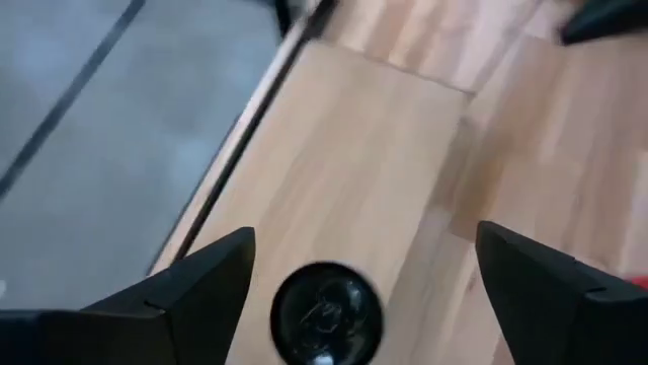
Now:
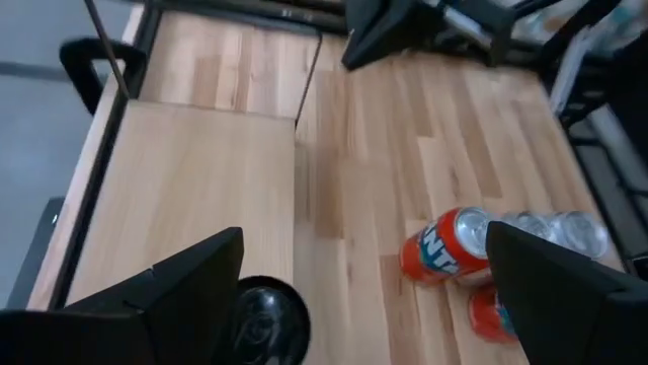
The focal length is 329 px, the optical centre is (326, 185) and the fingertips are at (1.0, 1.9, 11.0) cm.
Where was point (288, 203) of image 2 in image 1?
[427, 186]
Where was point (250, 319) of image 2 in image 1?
[320, 304]
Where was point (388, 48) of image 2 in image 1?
[634, 22]
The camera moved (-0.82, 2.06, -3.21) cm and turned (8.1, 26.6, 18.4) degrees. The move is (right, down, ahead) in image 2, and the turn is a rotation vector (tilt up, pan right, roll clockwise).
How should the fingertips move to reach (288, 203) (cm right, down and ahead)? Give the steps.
In image 1: (427, 186)
Lens distortion: small
With the camera's turn undone = (427, 186) rotated by (-8.1, -26.6, -18.4) degrees = (276, 225)
Disparity in y = 225 - 203 = 22 px
Pixels from centre = 225 - 185 = 40 px
Depth = (focal length * move down - pixels from centre * move ahead) / disparity = (329 * 2.06 - 40 * (-3.21)) / 22 = (677.74 - (-128.4)) / 22 = 806.14 / 22 = 36.6 cm
Right of the camera = (x - centre x) * depth / focal length = (288 - 326) * 36.6 / 329 = -4.2 cm
Down from the camera = (y - centre y) * depth / focal length = (203 - 185) * 36.6 / 329 = 2.0 cm
Offset = (right, down, depth) - fingertips = (-4.2, 2.0, 36.6) - (1.0, 1.9, 11.0) = (-5.2, 0.1, 25.6) cm
Is that point where the fingertips would close? no
